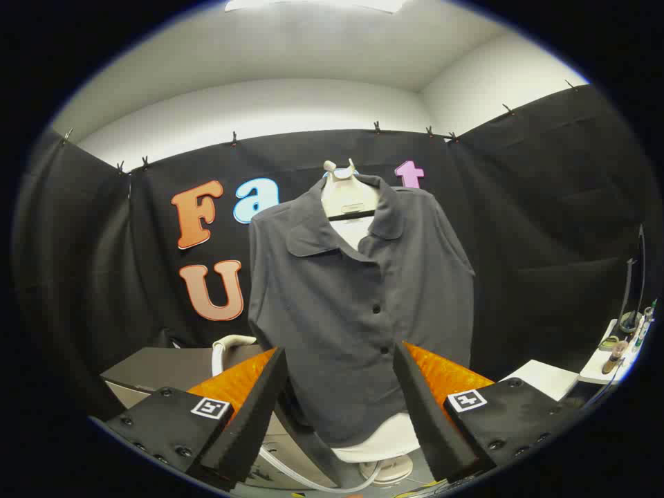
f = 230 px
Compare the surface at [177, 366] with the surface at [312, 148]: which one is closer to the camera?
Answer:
The surface at [177, 366]
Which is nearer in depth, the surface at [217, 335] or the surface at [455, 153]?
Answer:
The surface at [217, 335]
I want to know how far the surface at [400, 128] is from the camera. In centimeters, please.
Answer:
126 cm
